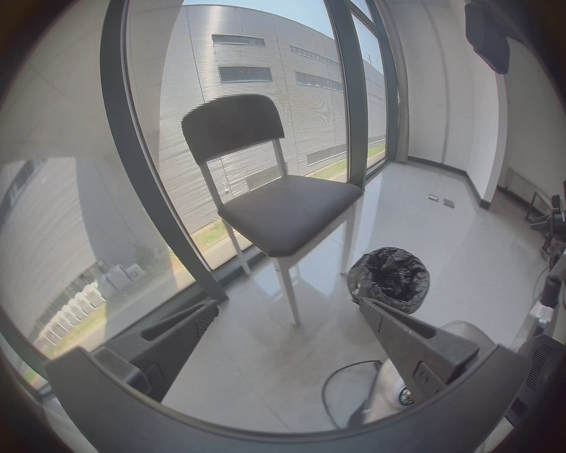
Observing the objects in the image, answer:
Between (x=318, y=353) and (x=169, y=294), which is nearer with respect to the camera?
(x=318, y=353)

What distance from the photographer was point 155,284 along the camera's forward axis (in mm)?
555

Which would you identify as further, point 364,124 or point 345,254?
point 364,124

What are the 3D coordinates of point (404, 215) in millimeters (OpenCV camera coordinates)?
(927, -86, 988)

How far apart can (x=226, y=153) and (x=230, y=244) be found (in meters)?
0.49

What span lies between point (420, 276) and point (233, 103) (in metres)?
0.83

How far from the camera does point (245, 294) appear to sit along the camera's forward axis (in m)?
0.70

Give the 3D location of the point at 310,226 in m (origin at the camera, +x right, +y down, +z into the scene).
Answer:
(0.060, 0.000, 0.341)

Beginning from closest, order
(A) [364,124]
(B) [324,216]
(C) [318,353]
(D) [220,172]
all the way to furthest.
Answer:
1. (B) [324,216]
2. (C) [318,353]
3. (D) [220,172]
4. (A) [364,124]

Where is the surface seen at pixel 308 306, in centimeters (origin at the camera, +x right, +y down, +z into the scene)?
(10.5, 34.3, 60.6)

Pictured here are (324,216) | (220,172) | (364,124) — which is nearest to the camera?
(324,216)

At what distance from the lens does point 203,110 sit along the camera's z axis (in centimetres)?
38.2

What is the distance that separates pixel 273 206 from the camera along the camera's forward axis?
1.411 feet

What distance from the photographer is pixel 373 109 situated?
4.943 ft

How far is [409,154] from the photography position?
2.08 m

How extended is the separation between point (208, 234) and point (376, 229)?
1.02 meters

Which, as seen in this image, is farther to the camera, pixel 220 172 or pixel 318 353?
pixel 220 172

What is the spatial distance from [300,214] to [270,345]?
1.656ft

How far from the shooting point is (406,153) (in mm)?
1950

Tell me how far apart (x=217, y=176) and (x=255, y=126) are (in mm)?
248

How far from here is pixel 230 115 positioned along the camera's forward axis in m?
0.44

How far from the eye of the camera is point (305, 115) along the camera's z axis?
0.84 metres

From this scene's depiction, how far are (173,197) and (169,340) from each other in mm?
640
